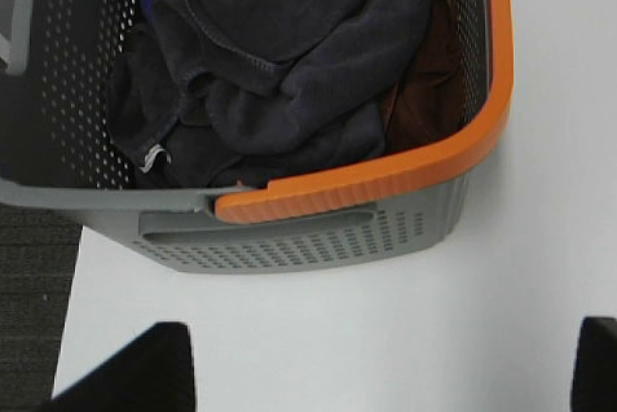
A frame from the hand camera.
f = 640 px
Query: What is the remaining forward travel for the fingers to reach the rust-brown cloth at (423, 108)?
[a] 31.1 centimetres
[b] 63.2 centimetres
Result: a
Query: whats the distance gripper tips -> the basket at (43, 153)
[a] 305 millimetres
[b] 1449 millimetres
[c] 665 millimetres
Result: a
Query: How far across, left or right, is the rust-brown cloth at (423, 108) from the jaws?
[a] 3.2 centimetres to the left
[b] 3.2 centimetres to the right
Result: b
